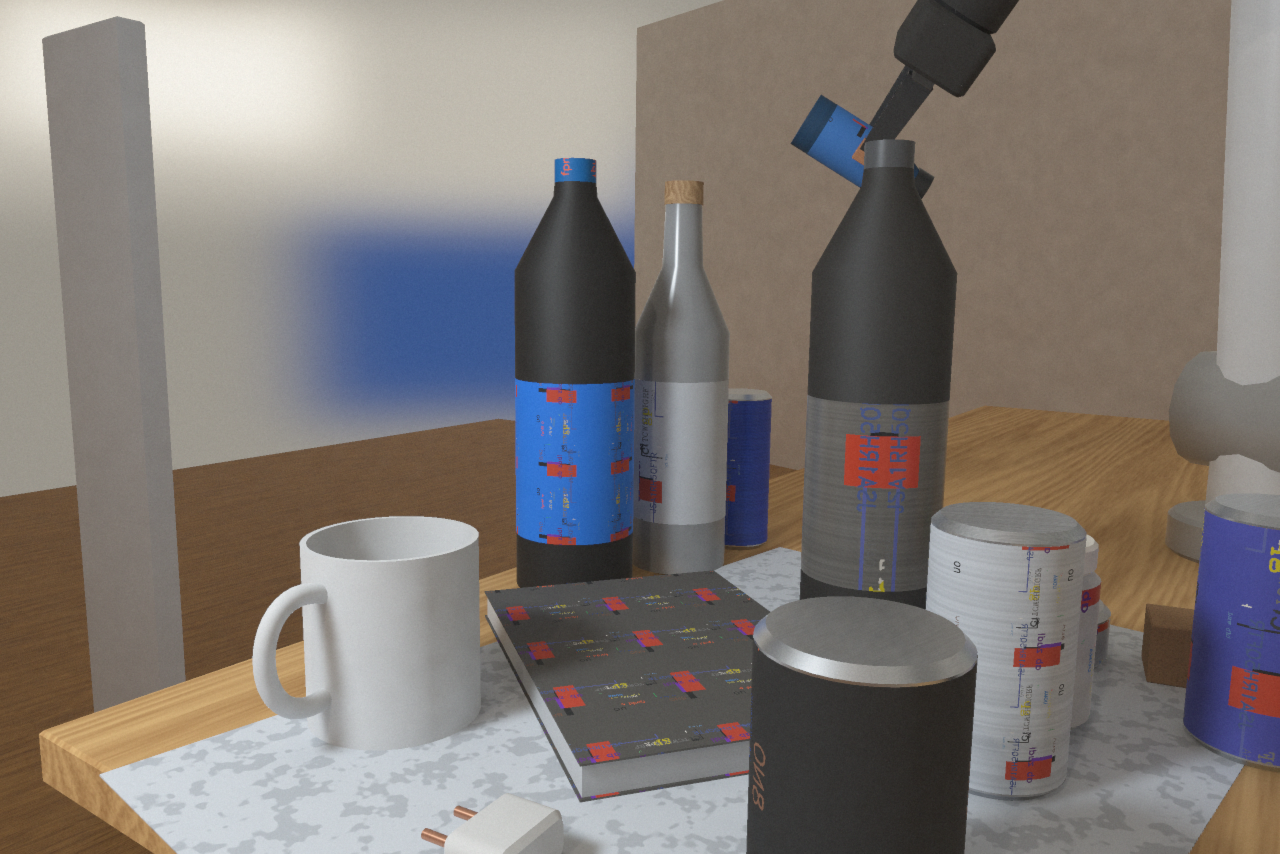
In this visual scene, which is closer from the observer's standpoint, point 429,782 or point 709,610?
point 429,782

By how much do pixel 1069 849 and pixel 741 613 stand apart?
0.252 m

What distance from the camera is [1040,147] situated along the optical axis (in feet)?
12.799

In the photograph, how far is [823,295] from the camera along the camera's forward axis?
58.6 centimetres

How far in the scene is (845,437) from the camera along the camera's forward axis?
58.1cm

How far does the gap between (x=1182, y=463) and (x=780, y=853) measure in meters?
1.150

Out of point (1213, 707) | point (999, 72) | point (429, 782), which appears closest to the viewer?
point (429, 782)

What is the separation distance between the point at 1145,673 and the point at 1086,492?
549 millimetres

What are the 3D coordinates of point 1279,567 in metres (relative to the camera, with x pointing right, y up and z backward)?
(0.292, -0.064, -0.439)

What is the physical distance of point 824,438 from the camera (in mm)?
593

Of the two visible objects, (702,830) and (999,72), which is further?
(999,72)

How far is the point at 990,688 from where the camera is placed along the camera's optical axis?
417 millimetres

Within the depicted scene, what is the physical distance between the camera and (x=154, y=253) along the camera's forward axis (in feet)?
5.014

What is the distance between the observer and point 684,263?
733mm

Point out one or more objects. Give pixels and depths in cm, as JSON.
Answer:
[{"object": "plug", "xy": [503, 829], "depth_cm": 36.1}, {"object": "bottle", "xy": [574, 391], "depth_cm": 66.7}]

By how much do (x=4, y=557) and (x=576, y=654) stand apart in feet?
11.748

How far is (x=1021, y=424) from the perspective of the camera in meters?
1.585

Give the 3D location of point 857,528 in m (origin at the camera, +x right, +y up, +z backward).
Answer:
(0.132, -0.062, -0.584)
